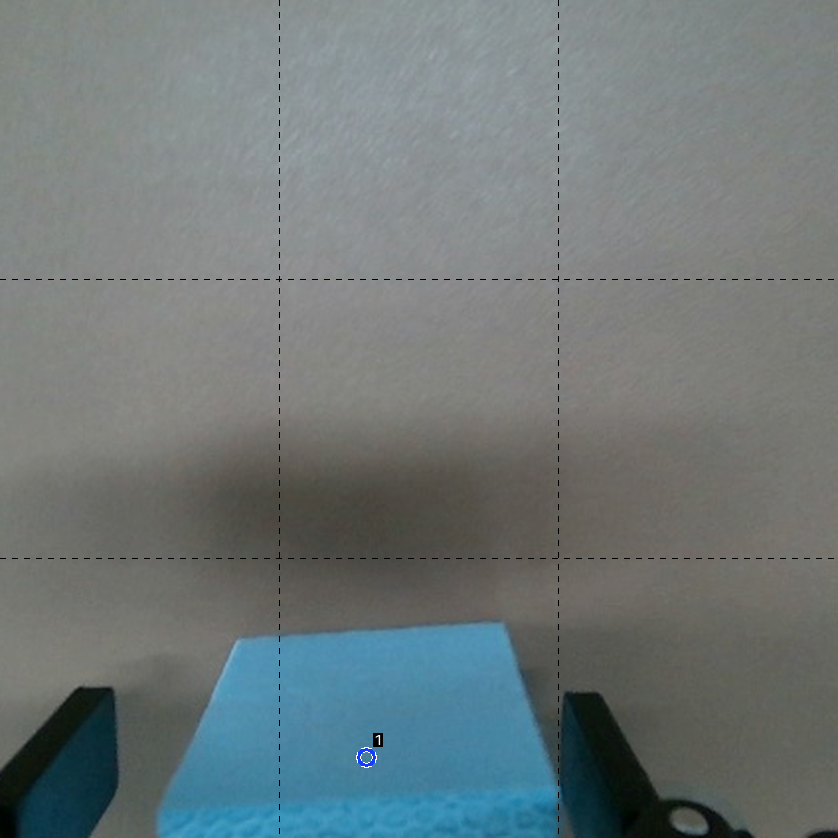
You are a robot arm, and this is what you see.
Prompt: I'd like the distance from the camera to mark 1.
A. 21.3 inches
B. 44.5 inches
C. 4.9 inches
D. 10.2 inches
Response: C. 4.9 inches

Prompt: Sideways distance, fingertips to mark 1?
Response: 0.3 inches to the right

